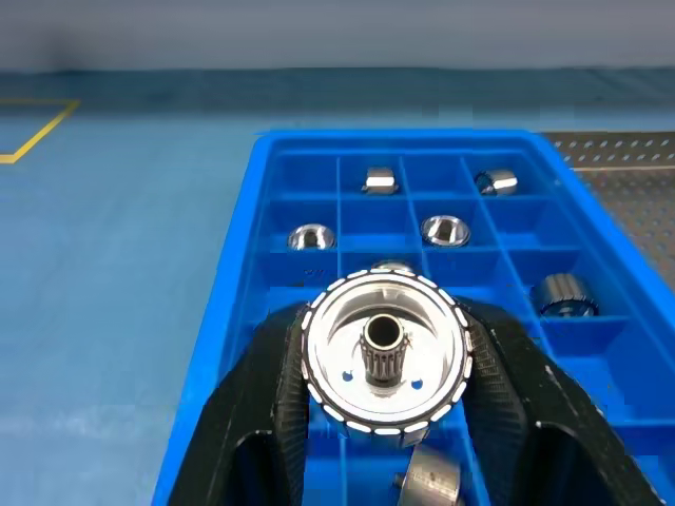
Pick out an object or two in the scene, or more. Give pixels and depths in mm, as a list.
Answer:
- roller (384, 354): 76 mm

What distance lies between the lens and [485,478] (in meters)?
0.077

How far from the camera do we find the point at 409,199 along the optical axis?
0.296m

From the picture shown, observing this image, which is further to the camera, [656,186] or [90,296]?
[656,186]

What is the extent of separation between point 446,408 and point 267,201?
232mm

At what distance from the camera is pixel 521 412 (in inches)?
2.47

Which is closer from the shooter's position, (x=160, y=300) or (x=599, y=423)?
(x=599, y=423)

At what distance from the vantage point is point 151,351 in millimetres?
282

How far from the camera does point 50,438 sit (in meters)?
0.241

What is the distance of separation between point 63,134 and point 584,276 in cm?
56.3

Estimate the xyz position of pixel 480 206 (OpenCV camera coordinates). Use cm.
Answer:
(10.0, -3.7, 29.4)

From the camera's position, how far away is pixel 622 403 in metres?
0.221

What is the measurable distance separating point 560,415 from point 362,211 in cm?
25.0

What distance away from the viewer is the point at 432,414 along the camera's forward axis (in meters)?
0.075

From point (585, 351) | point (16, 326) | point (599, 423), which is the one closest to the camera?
point (599, 423)

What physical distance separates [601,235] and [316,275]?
173 mm

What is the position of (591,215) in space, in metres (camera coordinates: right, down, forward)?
(0.156, -0.026, 0.255)

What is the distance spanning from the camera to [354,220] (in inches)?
12.18
